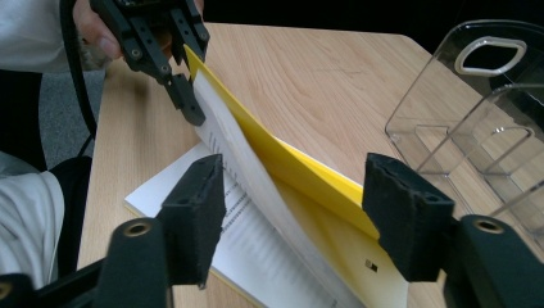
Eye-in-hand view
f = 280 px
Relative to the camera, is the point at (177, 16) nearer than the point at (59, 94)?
Yep.

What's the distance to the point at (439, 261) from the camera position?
The depth is 7.2 cm.

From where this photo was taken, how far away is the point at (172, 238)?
6.8 cm from the camera.

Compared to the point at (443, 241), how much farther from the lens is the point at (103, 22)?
14.2 cm behind.

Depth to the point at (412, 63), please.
53.2 cm or so.

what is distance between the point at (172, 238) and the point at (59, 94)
Straight line: 149.6 cm.

